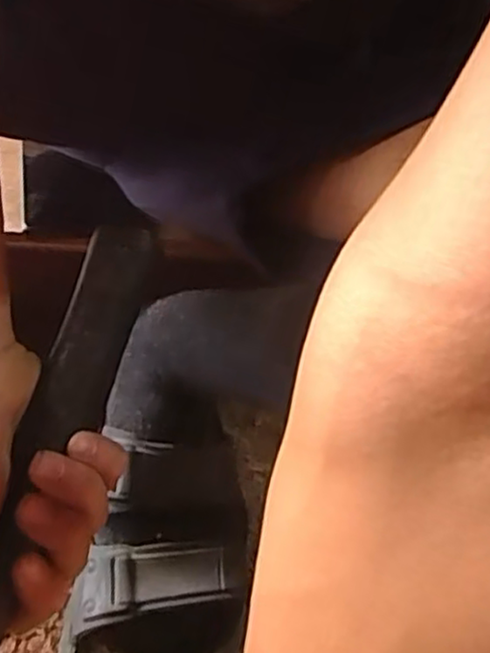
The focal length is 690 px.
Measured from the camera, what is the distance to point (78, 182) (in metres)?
0.477

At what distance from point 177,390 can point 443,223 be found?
0.334 m

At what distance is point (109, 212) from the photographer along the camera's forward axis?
48.0 cm

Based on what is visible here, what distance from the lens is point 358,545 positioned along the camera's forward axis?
0.145m

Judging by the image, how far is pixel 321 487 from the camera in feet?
0.483

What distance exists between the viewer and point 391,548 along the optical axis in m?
0.139

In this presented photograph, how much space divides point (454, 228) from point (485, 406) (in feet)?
0.098

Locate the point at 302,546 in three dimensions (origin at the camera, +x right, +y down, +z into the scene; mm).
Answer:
(12, 49, 159)

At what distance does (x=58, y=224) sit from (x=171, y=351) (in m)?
0.130

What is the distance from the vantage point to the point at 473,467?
0.123 meters

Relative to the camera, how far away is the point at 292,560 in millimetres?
165

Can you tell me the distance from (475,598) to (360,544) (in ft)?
0.075

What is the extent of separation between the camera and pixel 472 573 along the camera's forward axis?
13.0 cm

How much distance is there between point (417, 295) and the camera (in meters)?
0.116

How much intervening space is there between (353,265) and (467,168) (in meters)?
0.033

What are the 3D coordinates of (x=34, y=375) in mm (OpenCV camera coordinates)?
(-92, 21, 288)

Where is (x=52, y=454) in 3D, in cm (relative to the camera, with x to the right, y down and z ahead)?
(-7.8, 5.1, 26.9)

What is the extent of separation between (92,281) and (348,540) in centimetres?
19.0
